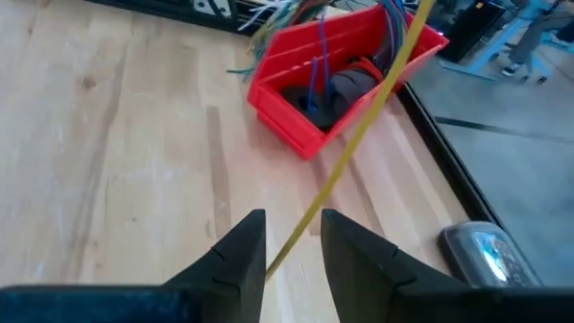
Operator: Fingertips to the red bin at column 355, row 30: how far (cm)? Digits only.
Robot: 39.6
